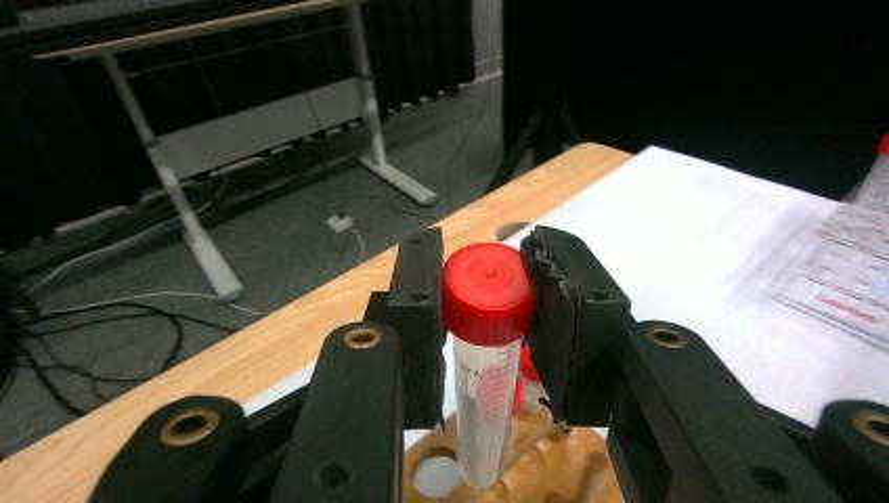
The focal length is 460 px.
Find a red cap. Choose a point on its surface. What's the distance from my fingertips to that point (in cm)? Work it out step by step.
Where the fingertips would meet: pixel (483, 282), depth ≈ 11.4 cm
Red cap: pixel (489, 300), depth ≈ 8.4 cm
Ahead = object depth - fingertip depth = 8.4 - 11.4 = -3.0 cm
Right of the fingertips ≈ -0.1 cm
Down from the fingertips ≈ 0.1 cm
Total distance = √(ahead² + right² + down²) = √((-3.0)² + (-0.1)² + 0.1²) = 3.0 cm
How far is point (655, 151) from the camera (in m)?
0.590
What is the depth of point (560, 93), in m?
1.498
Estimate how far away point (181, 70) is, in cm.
164.5
